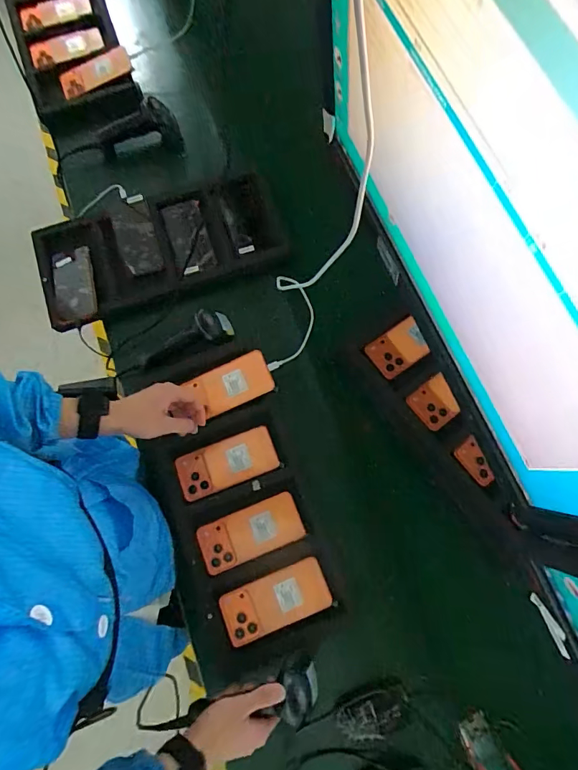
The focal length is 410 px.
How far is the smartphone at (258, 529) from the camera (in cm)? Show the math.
Edge pixels: (201, 553), (299, 512)
Physical span across the line of sight ≈ 17.1 cm
Apparent span = √((299 - 201)² + (553 - 512)²) = 106 px
Depth = focal length · physical span / apparent span = 410 · 17.1 / 106 = 66.1 cm
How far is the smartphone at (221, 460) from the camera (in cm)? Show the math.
Edge pixels: (179, 482), (274, 445)
Physical span across the line of sight ≈ 17.0 cm
Apparent span = √((274 - 179)² + (482 - 445)²) = 102 px
Depth = focal length · physical span / apparent span = 410 · 17.0 / 102 = 68.3 cm
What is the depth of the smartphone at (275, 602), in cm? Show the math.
Edge pixels: (225, 624), (325, 579)
Physical span across the line of sight ≈ 17.1 cm
Apparent span = √((325 - 225)² + (624 - 579)²) = 110 px
Depth = focal length · physical span / apparent span = 410 · 17.1 / 110 = 63.7 cm
